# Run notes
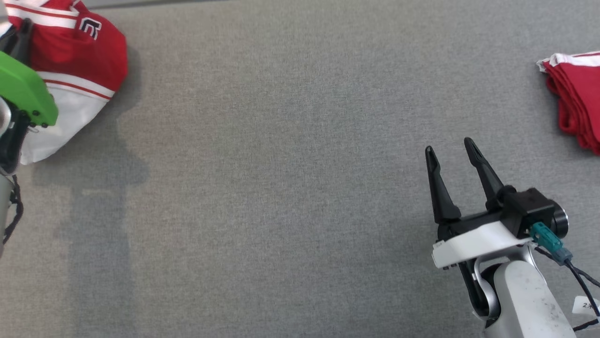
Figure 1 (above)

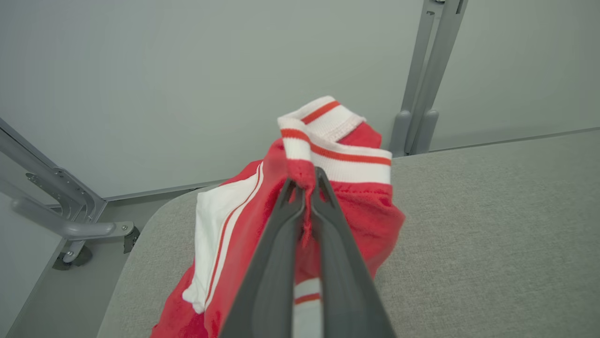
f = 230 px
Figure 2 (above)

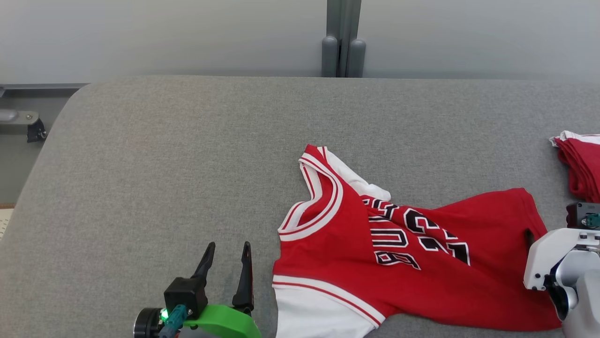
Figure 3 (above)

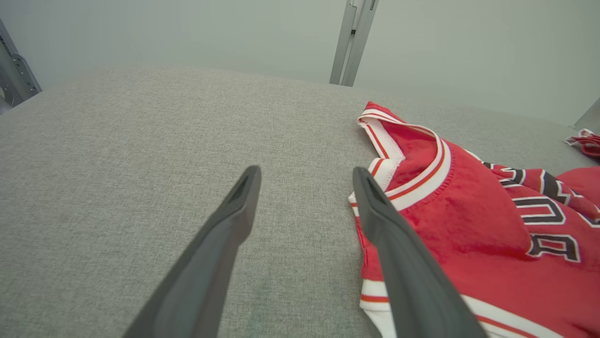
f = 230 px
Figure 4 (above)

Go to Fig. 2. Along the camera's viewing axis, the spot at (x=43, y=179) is 612 millimetres out.
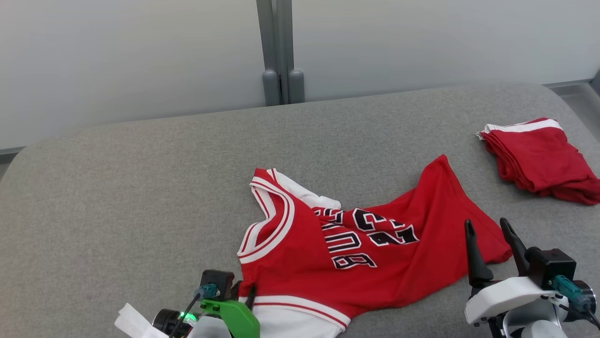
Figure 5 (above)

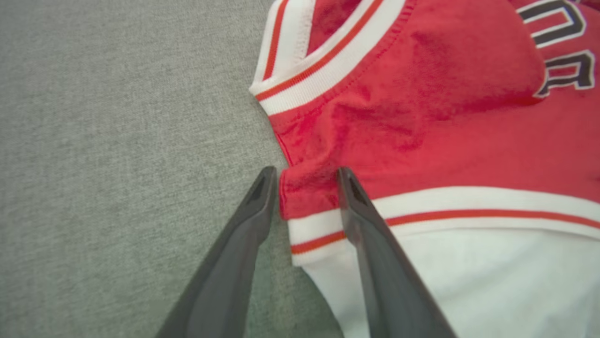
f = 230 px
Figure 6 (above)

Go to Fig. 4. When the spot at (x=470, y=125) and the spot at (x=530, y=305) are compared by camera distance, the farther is the spot at (x=470, y=125).
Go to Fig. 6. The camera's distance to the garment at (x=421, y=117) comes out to 111 millimetres.
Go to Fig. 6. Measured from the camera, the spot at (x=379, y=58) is 99 millimetres away.
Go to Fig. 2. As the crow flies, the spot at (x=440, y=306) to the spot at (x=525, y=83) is 649 millimetres.
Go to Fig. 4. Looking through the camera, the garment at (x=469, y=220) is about 176 millimetres away.
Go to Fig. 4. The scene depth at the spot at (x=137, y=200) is 181 millimetres.
